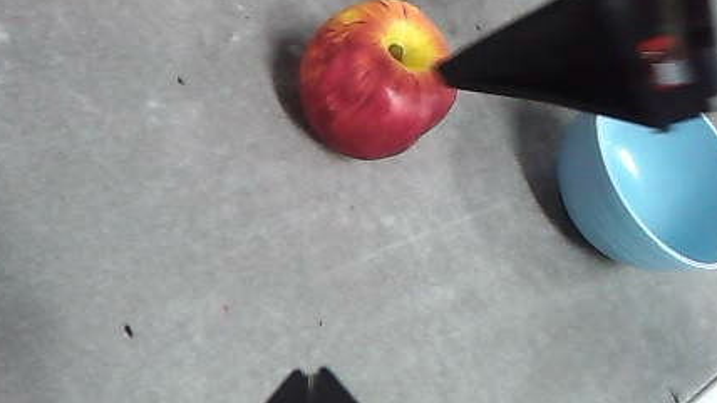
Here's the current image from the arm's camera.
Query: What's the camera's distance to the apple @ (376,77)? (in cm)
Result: 35.3 cm
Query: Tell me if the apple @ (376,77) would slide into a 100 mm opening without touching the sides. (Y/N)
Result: Y
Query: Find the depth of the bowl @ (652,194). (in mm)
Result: 490 mm
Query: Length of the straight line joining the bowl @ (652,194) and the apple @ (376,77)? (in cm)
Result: 23.9 cm
